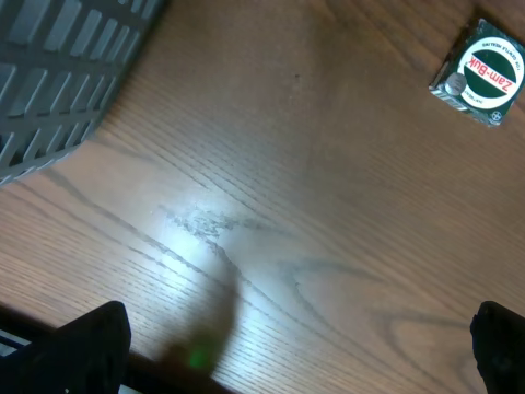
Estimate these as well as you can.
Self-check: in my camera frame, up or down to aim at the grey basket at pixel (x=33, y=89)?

up

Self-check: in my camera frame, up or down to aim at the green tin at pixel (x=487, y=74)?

up

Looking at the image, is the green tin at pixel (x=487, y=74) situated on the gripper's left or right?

right

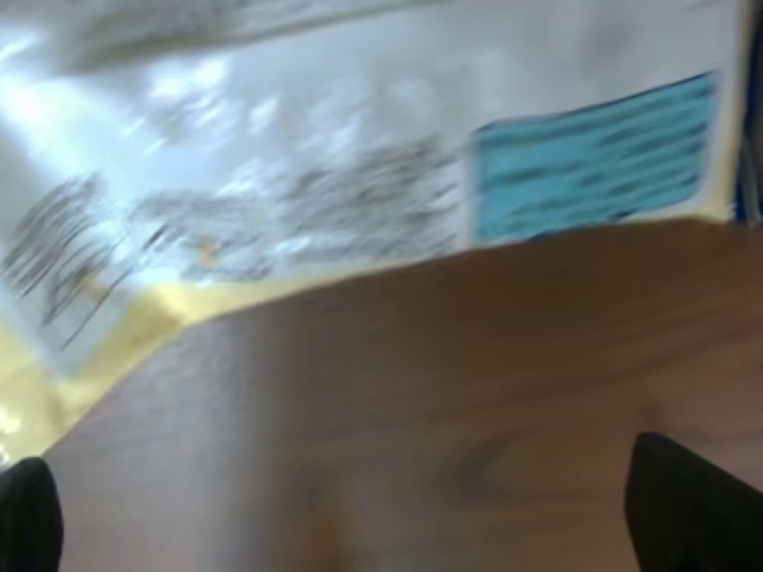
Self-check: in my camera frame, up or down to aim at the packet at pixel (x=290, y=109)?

up

